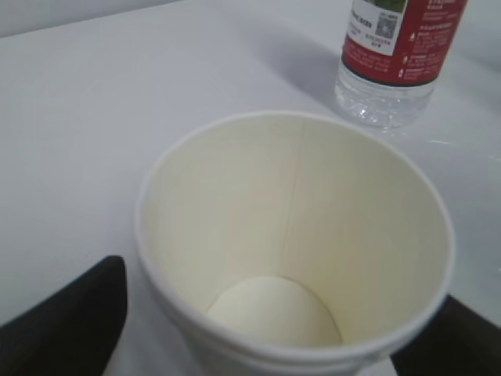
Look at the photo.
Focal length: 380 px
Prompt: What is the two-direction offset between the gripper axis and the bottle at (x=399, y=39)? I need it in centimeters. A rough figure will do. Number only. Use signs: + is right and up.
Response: 8, 7

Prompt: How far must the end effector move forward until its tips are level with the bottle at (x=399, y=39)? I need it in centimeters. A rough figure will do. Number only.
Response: 13

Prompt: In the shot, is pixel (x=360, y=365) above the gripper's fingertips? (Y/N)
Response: N

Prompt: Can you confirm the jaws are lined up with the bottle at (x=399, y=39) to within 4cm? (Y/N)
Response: N

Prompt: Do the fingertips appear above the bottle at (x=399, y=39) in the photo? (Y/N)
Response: N

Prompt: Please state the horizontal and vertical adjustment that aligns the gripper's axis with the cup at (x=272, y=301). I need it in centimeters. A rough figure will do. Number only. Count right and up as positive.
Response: 1, -3

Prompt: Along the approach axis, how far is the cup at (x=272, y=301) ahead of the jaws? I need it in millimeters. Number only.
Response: 31

